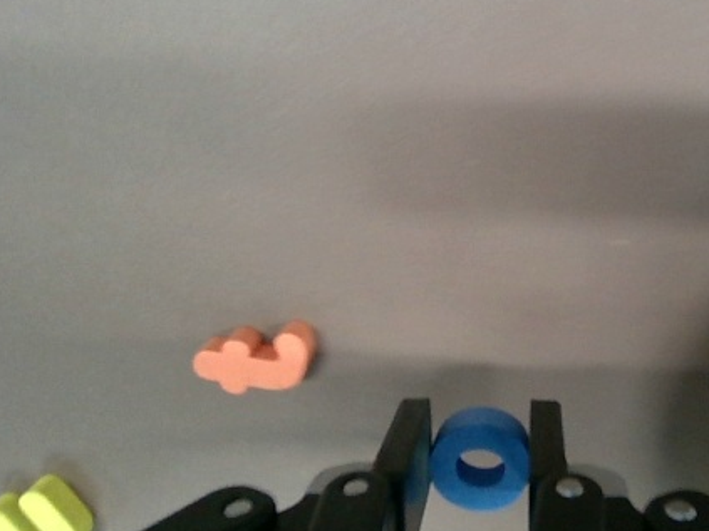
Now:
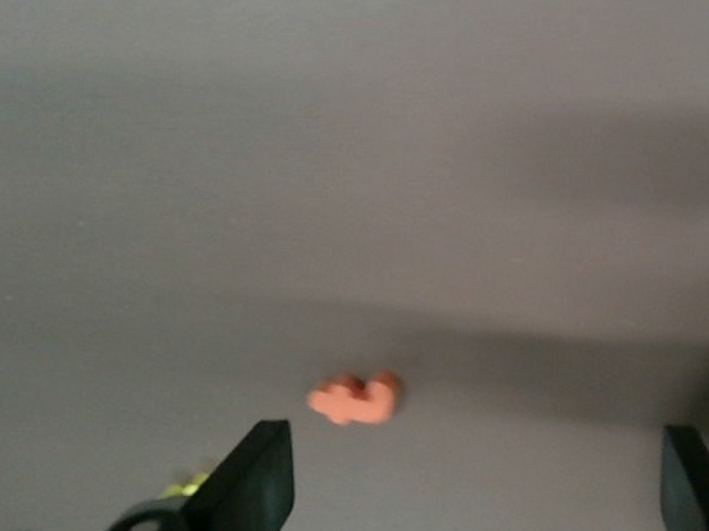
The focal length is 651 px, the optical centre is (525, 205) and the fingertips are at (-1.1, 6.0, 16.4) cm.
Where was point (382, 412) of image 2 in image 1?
[291, 375]
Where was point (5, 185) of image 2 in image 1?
out of view
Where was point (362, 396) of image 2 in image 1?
[265, 354]
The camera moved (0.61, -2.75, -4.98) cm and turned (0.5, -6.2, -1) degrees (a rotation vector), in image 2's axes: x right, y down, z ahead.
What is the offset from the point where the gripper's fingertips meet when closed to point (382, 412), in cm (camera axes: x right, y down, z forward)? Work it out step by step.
Same point in image 1: (291, 375)
Lens distortion: small
Corrected for the turn = (291, 375) rotated by (-0.5, 6.2, 1) degrees = (365, 372)
Shift in y = 372 - 412 = -40 px
Pixels from centre = 372 - 205 = 167 px
Depth = (focal length * move down - pixels from centre * move ahead) / shift = (651 * (-2.75) - 167 * (-4.98)) / (-40) = (-1790.25 - (-831.66)) / (-40) = -958.59 / (-40) = 24.0 cm
Right of the camera = (x - centre x) * depth / focal length = (382 - 525) * 24.0 / 651 = -5.3 cm
Down from the camera = (y - centre y) * depth / focal length = (412 - 205) * 24.0 / 651 = 7.6 cm
Offset = (right, down, depth) - fingertips = (-5.3, 7.6, 24.0) - (-1.1, 6.0, 16.4) = (-4.2, 1.6, 7.6) cm
Would the fingertips close on that exact spot? no
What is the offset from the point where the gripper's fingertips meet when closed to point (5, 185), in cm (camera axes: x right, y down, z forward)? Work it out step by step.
Same point in image 1: out of view, so can't triangulate
Depth: about 23.3 cm
Right of the camera: about -18.9 cm
Down from the camera: about -0.7 cm
Offset = (right, down, depth) - fingertips = (-18.9, -0.7, 23.3) - (-1.1, 6.0, 16.4) = (-17.8, -6.7, 6.9) cm
Would the fingertips close on that exact spot? no
